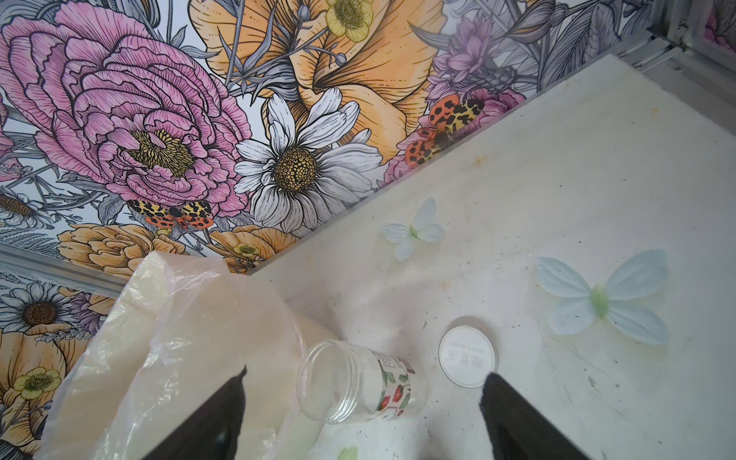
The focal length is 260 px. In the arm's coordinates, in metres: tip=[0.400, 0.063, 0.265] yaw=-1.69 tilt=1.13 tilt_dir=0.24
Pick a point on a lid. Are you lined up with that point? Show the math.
Lid: pixel (466, 349)
Where the gripper would land if lowered vertically: (506, 402)
Gap right in the picture ≈ -0.029 m
Gap up in the picture ≈ 0.051 m
Picture right, in the arm's axes = (cos(yaw), sin(yaw)) = (cos(-1.69), sin(-1.69)) = (-0.119, -0.993)
Picture up, in the arm's axes = (-sin(yaw), cos(yaw)) = (0.993, -0.119)
Move = gap right × picture right + gap up × picture up = -0.029 × (-0.119, -0.993) + 0.051 × (0.993, -0.119) = (0.054, 0.023) m
New position = tip + move = (0.400, 0.063) + (0.054, 0.023) = (0.454, 0.086) m
Distance to move = √(0.054² + 0.023²) = 0.059 m
Lined up (within 0.02 m)? 0.059 ≥ 0.02, so no
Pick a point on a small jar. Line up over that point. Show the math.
Small jar: pixel (356, 384)
Where the gripper would land if lowered vertically: (506, 402)
Gap right in the picture ≈ -0.088 m
Gap up in the picture ≈ 0.010 m
Picture right, in the arm's axes = (cos(yaw), sin(yaw)) = (cos(-1.69), sin(-1.69)) = (-0.119, -0.993)
Picture up, in the arm's axes = (-sin(yaw), cos(yaw)) = (0.993, -0.119)
Move = gap right × picture right + gap up × picture up = -0.088 × (-0.119, -0.993) + 0.010 × (0.993, -0.119) = (0.020, 0.086) m
New position = tip + move = (0.400, 0.063) + (0.020, 0.086) = (0.420, 0.149) m
Distance to move = √(0.020² + 0.086²) = 0.088 m
Lined up to begin with (within 0.02 m)? 0.088 ≥ 0.02, so no
